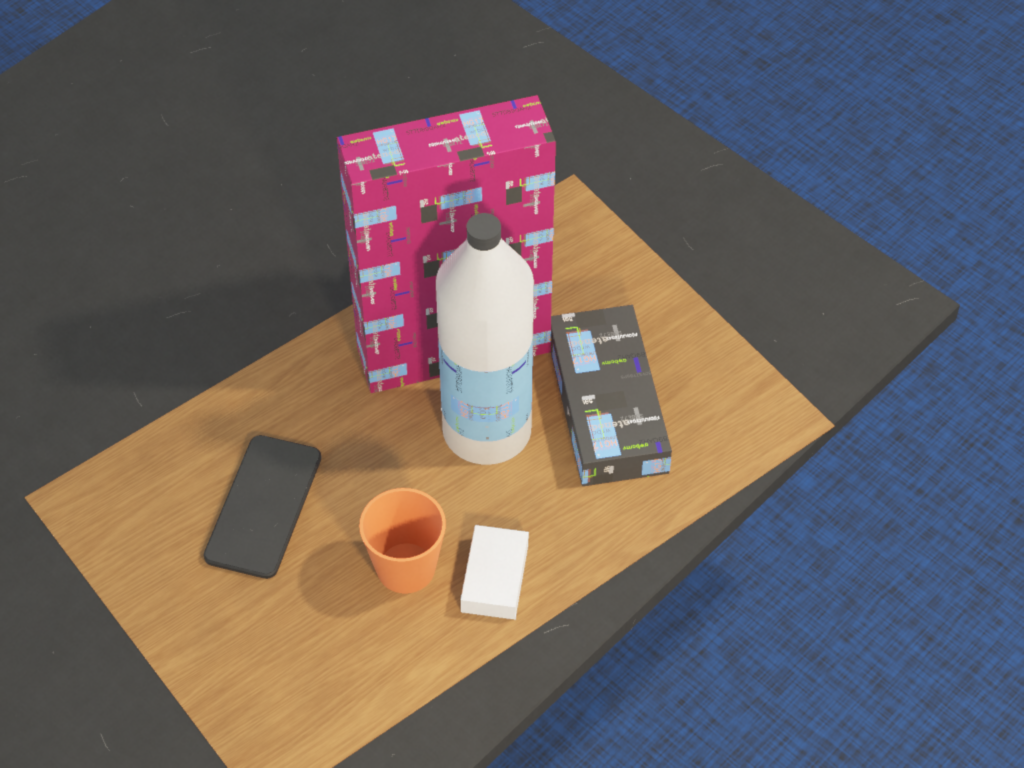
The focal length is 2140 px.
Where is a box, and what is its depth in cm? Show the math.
Position in the image: (494, 572)
Edge pixels: (487, 615), (501, 529)
Size in the image = √((501 − 487)² + (615 − 529)²) = 87 px
Actual size ≈ 8.5 cm
Depth = focal length × actual size ÷ size in the image = 2140 × 8.5 ÷ 87 = 209.1 cm
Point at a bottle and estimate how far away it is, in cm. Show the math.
Position in the image: (485, 345)
Edge pixels: (438, 338), (532, 338)
Size in the image = 532 − 438 = 94 px
Actual size ≈ 8.6 cm
Depth = focal length × actual size ÷ size in the image = 2140 × 8.6 ÷ 94 = 195.8 cm
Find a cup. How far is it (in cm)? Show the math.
Position in the image: (403, 537)
Edge pixels: (387, 587), (411, 489)
Size in the image = √((411 − 387)² + (587 − 489)²) = 101 px
Actual size ≈ 9.4 cm
Depth = focal length × actual size ÷ size in the image = 2140 × 9.4 ÷ 101 = 199.2 cm
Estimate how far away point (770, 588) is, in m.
2.850
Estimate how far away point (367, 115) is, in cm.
236.7
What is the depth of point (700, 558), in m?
2.056
